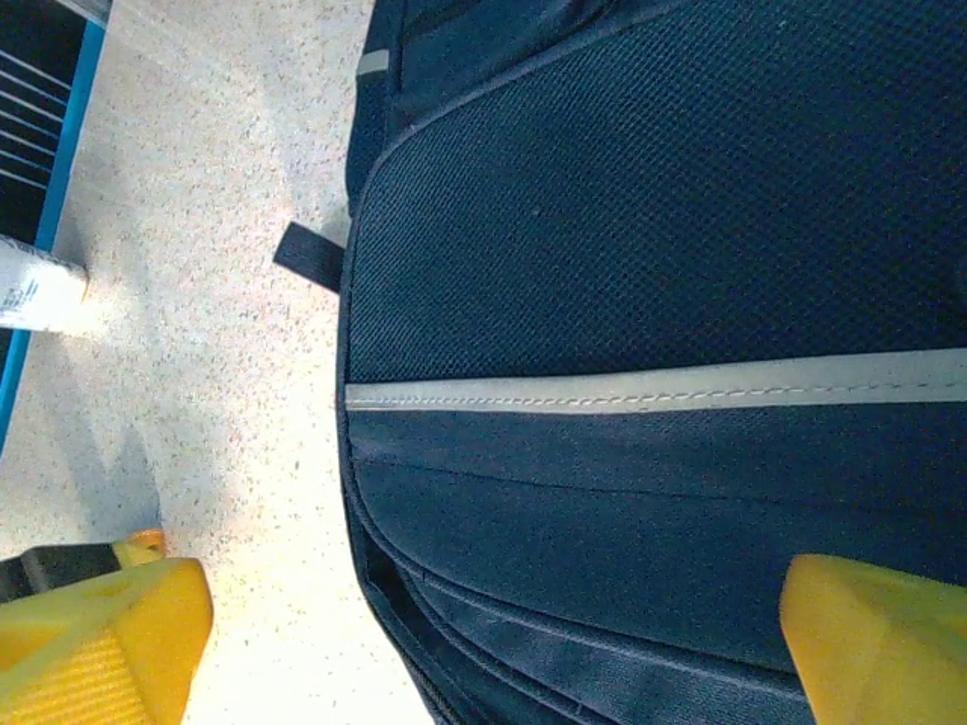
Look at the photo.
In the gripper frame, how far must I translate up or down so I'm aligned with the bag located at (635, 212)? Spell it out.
four centimetres up
